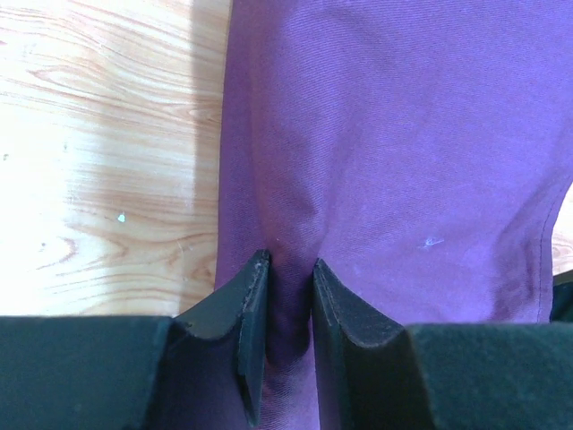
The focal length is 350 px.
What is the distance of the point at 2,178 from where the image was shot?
0.119m

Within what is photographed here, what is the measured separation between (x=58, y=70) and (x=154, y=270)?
83mm

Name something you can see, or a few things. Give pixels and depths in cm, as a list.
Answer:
- purple cloth (403, 134): 14.1 cm

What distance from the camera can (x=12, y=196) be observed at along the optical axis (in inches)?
4.77

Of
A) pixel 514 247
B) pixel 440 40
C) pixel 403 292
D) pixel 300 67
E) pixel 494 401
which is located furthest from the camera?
pixel 514 247

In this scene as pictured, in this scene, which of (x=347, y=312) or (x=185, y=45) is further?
(x=185, y=45)

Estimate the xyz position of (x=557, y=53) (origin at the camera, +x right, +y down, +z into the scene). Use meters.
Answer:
(0.123, -0.076, 0.160)

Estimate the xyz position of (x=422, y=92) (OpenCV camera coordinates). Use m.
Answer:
(0.053, -0.051, 0.140)

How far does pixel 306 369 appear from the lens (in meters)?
0.128

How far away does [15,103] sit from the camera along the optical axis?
11.8cm

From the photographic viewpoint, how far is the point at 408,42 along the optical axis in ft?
0.430

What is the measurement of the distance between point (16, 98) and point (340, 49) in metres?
0.111

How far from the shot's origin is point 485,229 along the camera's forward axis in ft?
0.571

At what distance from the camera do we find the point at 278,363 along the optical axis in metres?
0.124

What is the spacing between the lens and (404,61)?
0.133 meters

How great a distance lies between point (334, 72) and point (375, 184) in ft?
0.154

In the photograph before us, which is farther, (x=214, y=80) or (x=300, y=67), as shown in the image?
(x=214, y=80)

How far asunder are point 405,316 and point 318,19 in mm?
129
